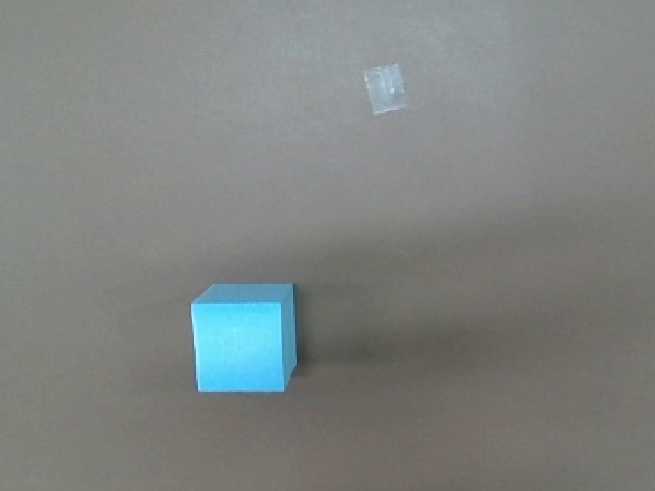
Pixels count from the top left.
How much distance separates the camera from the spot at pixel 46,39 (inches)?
I'd estimate 18.9 inches.

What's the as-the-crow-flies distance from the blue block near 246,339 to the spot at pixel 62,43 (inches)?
Roughly 9.5 inches in a straight line.

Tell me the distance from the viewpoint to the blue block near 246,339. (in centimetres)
Around 44.8 centimetres.

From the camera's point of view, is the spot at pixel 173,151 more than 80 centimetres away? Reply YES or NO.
NO

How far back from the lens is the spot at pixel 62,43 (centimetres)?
It's roughly 47.9 centimetres from the lens.

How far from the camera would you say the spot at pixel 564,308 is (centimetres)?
Roughly 48.6 centimetres.

